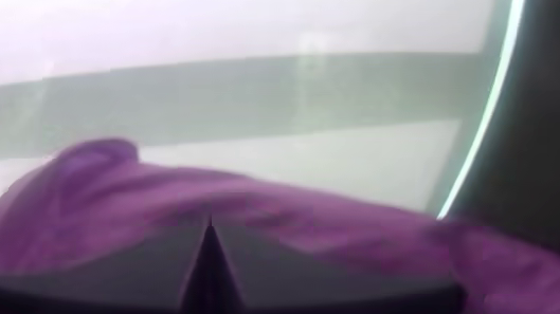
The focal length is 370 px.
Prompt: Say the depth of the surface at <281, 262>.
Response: Somewhere near 2.5 inches.

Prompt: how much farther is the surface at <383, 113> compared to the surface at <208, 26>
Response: Roughly 4.2 inches farther from the camera.

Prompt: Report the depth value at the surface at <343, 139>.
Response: It's 16.4 inches away.

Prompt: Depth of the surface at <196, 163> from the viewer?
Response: Approximately 15.2 inches.

